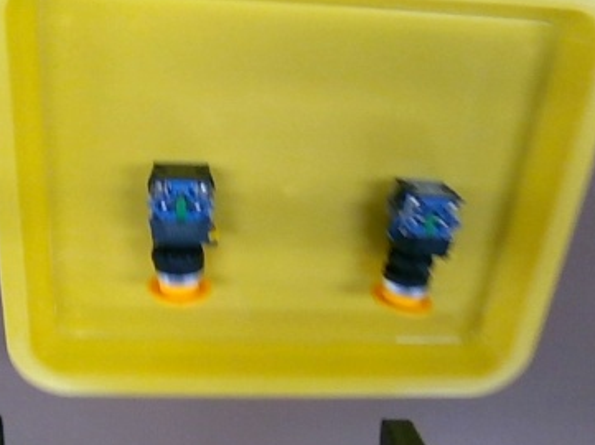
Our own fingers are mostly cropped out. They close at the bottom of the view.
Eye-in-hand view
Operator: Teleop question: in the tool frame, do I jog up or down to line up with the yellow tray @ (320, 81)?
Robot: Up.
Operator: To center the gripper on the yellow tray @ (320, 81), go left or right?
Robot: Right.
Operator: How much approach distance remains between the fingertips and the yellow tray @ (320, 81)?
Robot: 0.207 meters.
